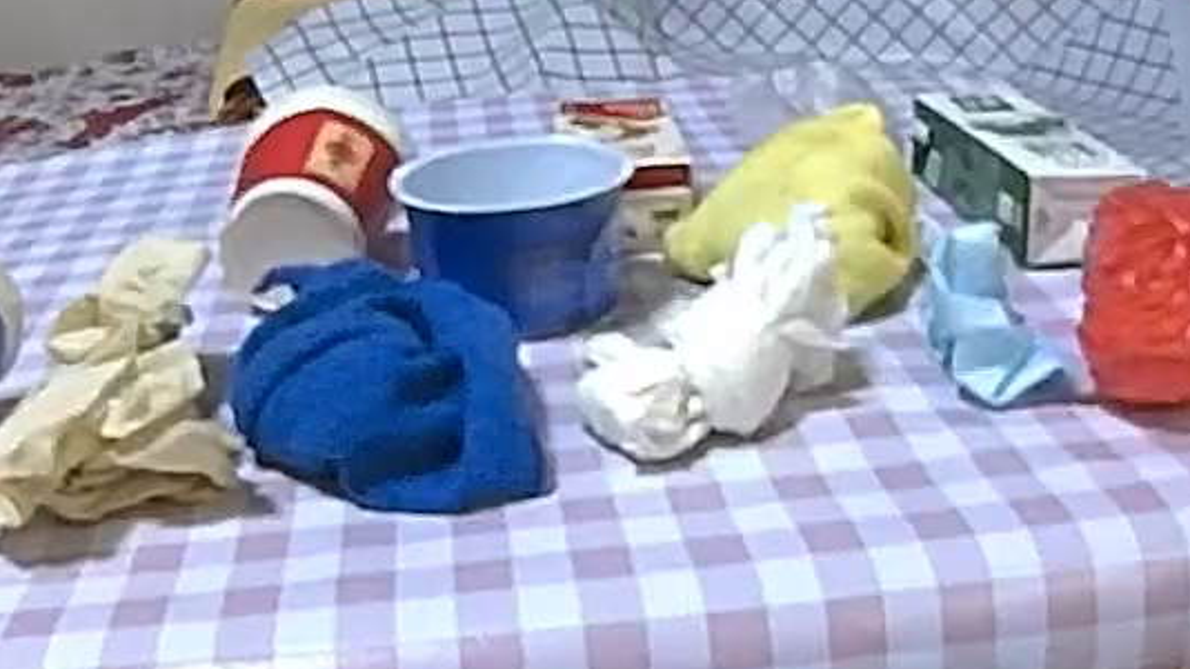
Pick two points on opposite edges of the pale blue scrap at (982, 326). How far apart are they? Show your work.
Physical size ≈ 5.7 cm
Edge pixels: (937, 234), (1021, 406)
Apparent size = √((1021 − 937)² + (406 − 234)²) = 191 px
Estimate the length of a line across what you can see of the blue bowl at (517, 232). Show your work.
Physical size ≈ 7.0 cm
Edge pixels: (408, 222), (618, 244)
Apparent size = √((618 − 408)² + (244 − 222)²) = 211 px
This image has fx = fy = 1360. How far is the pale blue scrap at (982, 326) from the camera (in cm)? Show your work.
Distance = focal length × physical size / apparent size = 1360 × 5.7 / 191 = 40.6 cm
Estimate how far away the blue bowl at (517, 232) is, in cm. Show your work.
Distance = focal length × physical size / apparent size = 1360 × 7.0 / 211 = 45.1 cm
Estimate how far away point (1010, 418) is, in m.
0.387
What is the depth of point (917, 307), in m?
0.461
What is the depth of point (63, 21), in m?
2.291
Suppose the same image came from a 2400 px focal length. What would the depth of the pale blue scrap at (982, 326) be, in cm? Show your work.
Distance = focal length × physical size / apparent size = 2400 × 5.7 / 191 = 71.6 cm
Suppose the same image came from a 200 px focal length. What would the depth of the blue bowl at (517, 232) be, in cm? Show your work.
Distance = focal length × physical size / apparent size = 200 × 7.0 / 211 = 6.6 cm
